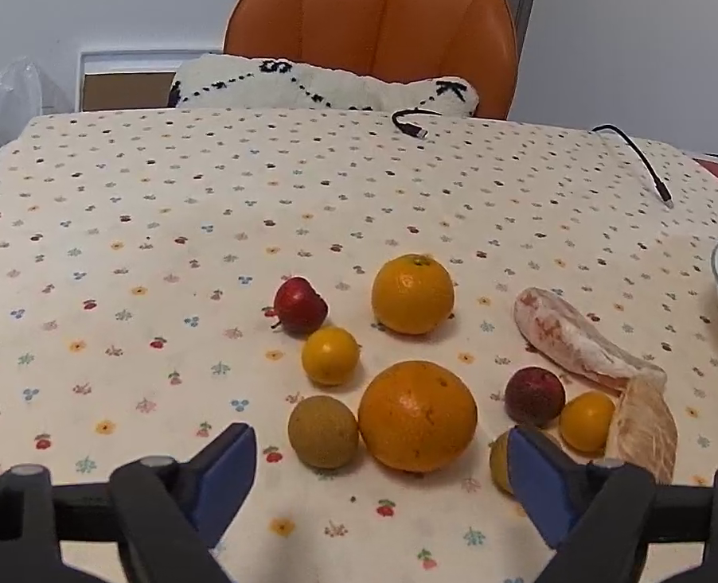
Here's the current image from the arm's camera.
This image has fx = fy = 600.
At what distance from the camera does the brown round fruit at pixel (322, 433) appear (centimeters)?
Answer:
20.3 cm
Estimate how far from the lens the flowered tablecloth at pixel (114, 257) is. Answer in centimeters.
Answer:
30.4 cm
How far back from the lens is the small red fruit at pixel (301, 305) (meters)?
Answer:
0.264 m
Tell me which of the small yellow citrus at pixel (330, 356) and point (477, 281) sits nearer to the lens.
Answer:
The small yellow citrus at pixel (330, 356)
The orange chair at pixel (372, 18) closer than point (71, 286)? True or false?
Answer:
False
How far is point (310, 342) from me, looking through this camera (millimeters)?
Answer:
243 mm
